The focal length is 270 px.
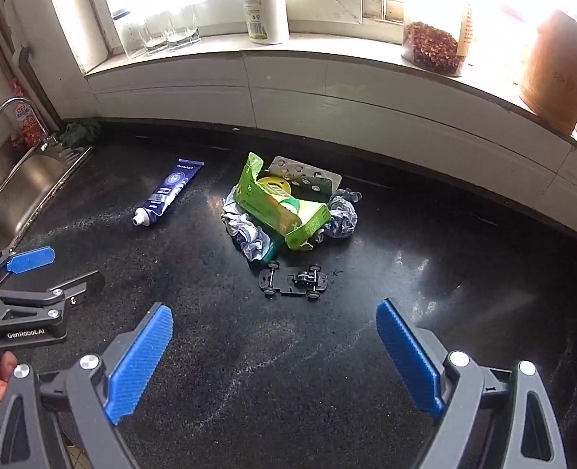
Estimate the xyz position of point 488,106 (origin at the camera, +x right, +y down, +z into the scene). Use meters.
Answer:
(0.228, -0.143, 0.220)

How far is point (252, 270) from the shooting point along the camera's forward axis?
314 mm

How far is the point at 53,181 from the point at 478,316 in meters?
0.868

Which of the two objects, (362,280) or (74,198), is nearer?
(362,280)

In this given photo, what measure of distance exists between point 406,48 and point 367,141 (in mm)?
141

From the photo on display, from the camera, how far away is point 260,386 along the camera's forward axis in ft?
0.786

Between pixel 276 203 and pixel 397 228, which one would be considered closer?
pixel 276 203

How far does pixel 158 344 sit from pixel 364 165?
13.26 inches

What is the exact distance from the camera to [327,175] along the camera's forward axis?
382 mm

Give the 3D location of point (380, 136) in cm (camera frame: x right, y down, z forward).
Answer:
(12.2, -12.8, 32.7)

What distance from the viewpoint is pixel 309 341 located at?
0.864 ft

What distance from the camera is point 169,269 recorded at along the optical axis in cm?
32.1

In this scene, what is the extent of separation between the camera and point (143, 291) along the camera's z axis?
0.305 m

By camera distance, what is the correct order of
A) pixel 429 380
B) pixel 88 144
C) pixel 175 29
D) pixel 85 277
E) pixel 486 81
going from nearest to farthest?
1. pixel 429 380
2. pixel 85 277
3. pixel 486 81
4. pixel 175 29
5. pixel 88 144

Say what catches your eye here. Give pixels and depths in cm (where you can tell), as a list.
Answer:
- clay pot (558, 69)
- blister pack (303, 171)
- jar (434, 42): 21.7 cm
- bottle (265, 2): 24.1 cm

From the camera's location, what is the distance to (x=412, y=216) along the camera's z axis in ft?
1.112

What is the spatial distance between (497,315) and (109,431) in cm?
36.9

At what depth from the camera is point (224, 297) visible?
0.297 m
